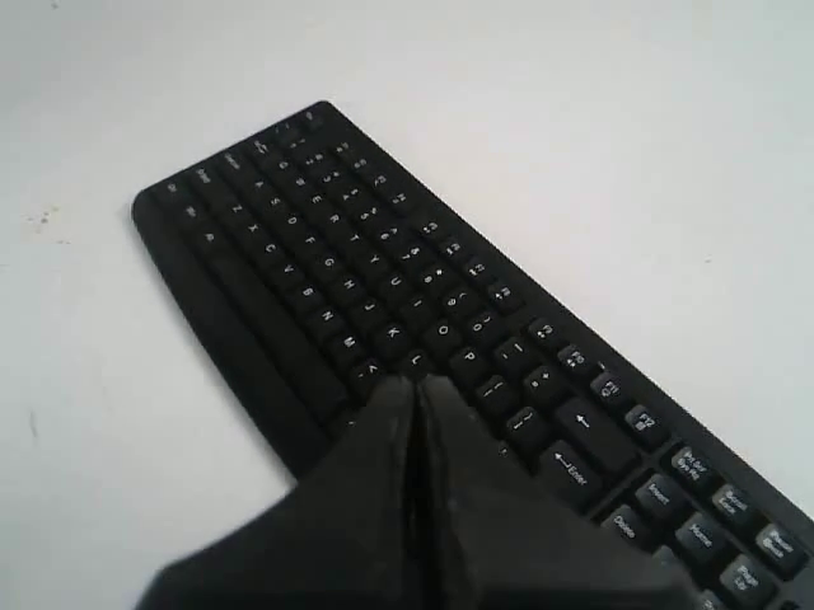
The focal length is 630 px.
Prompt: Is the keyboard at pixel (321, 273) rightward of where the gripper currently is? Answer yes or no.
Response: No

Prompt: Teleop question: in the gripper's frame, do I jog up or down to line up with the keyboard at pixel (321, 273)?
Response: Down

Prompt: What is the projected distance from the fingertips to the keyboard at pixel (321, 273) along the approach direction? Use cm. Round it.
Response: 20 cm

